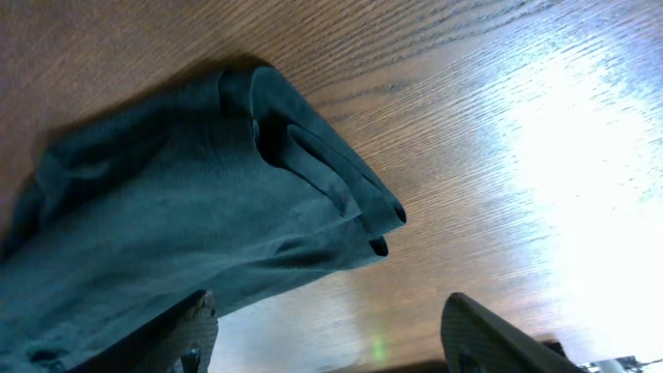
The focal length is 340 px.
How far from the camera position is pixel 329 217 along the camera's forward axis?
0.656ft

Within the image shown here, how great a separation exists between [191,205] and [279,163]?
6.0 cm

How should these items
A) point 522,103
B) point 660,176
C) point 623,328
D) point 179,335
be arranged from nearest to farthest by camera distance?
1. point 179,335
2. point 522,103
3. point 660,176
4. point 623,328

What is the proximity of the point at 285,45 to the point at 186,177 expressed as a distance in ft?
0.28

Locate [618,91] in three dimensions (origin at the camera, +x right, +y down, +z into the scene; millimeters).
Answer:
(147, -47, 168)

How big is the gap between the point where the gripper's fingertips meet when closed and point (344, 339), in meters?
0.28

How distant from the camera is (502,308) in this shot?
11.60 inches

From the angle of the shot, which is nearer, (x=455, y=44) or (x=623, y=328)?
(x=455, y=44)

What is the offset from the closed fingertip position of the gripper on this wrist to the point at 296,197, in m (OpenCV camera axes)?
(-0.017, -0.028, 0.093)

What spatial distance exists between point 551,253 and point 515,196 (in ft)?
0.23

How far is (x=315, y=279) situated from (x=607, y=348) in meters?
0.31

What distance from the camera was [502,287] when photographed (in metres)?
0.28

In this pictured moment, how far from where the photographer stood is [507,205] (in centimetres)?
22.0

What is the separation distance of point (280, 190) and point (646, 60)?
0.621ft

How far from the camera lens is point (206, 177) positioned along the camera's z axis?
0.18 m

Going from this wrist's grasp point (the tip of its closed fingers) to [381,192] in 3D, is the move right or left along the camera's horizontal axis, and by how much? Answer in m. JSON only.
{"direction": "right", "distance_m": 0.033}

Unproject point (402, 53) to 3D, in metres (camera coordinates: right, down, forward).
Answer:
(0.036, -0.064, 0.162)

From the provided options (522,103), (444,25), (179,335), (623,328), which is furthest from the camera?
(623,328)

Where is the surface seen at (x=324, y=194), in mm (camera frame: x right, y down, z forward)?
(-2, 5, 189)

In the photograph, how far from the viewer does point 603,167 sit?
197mm

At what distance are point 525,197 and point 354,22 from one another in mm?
153

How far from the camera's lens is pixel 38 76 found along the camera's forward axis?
17.8 cm

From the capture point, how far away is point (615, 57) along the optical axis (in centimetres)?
15.8

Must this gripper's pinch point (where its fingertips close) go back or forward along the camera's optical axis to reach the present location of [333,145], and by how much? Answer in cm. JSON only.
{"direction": "forward", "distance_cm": 9.3}

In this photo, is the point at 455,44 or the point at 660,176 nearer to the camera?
the point at 455,44

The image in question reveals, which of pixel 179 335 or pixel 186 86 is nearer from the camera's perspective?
pixel 179 335

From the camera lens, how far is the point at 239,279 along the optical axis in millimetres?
255
